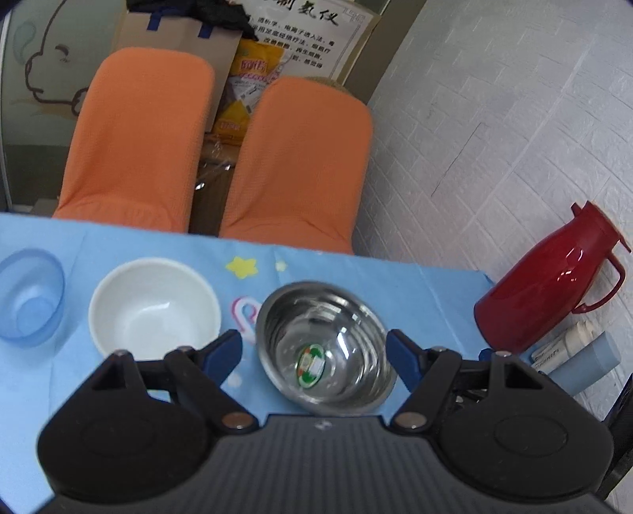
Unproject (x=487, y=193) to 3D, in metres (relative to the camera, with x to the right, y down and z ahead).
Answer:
(0.384, -0.167, 0.619)

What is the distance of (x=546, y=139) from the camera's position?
0.467m

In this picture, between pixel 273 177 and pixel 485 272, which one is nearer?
pixel 485 272

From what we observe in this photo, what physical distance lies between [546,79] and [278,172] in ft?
2.419

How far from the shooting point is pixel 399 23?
2.859ft

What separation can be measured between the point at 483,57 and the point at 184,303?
92.0cm

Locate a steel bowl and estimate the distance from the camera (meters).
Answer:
[325,348], 0.305 meters

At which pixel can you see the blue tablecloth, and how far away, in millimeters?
(415,301), 440 millimeters

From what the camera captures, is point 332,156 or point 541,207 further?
point 332,156

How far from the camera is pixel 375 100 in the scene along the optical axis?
1091 millimetres

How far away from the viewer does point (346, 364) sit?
0.299 m

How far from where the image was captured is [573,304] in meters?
0.355

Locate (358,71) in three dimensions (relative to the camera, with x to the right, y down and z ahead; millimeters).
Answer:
(129, -791, 1032)

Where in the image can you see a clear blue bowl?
(30, 301)

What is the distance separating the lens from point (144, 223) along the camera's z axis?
0.617 m

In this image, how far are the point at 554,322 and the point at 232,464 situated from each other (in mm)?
528

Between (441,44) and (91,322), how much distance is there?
1.132 metres

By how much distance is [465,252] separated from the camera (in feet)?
2.196

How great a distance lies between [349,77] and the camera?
3.446 ft

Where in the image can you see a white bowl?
[154,308]
